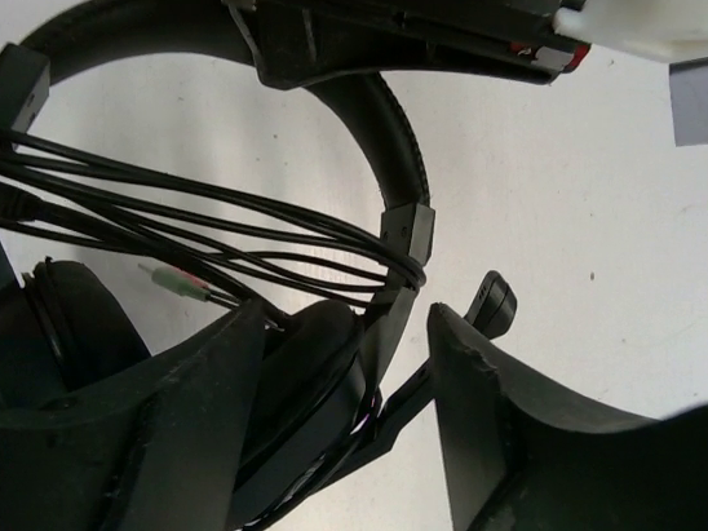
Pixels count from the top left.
> I want to know how far pixel <147, 517> is from the camera.
Roughly 7.2 centimeters
> Would you say pixel <363, 204> sits under 22 centimeters away from the camera? (yes/no)
No
> Estimate depth: pixel <582, 344>.
Roughly 44.2 centimeters
> hey which is further back, pixel <401, 323> or pixel <275, 7>
Pixel <401, 323>
> Can you tell me whether pixel <200, 58> or pixel <270, 495> is closer to the camera?
Pixel <270, 495>
